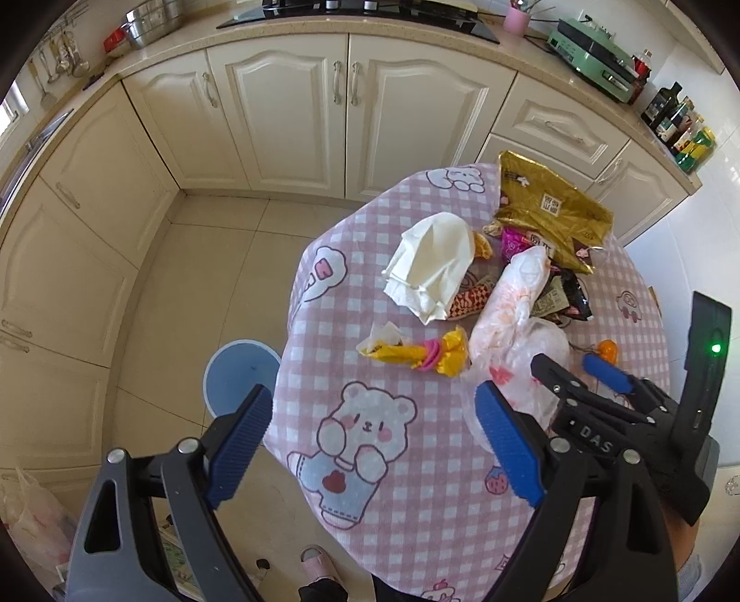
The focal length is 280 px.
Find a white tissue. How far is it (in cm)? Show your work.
Pixel: (433, 258)
Opposite edges: (398, 247), (461, 281)
Size in the image = √((461 − 398)² + (281 − 247)²) = 72 px
Physical size ≈ 6.2 cm
Depth = focal length × physical size / size in the image = 280 × 6.2 / 72 = 24.1 cm
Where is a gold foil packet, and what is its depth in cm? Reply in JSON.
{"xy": [571, 224], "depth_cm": 22.4}
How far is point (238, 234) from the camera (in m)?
1.062
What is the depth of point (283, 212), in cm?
110.4
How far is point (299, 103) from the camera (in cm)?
63.8
